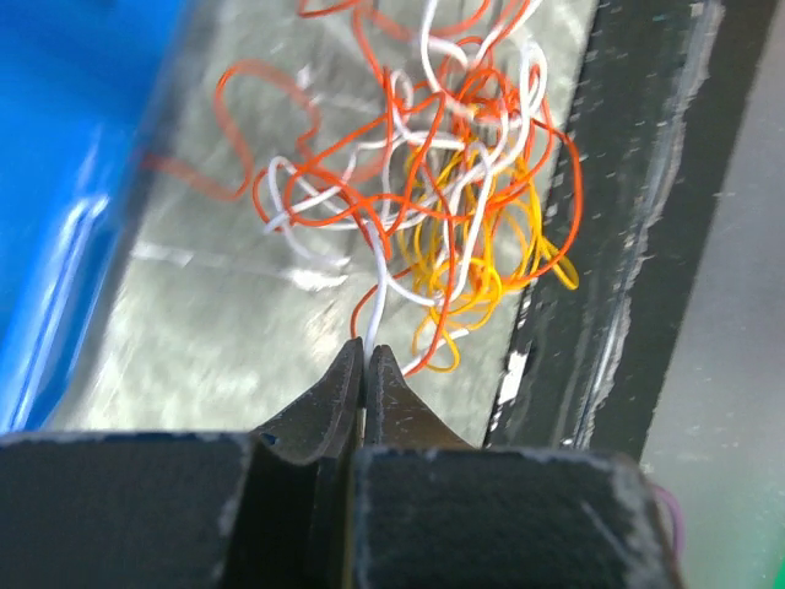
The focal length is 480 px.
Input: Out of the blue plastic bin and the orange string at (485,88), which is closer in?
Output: The blue plastic bin is closest.
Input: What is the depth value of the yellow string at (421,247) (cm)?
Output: Close to 23.3 centimetres.
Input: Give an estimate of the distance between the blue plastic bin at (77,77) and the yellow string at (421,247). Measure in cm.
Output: My estimate is 15.1 centimetres.
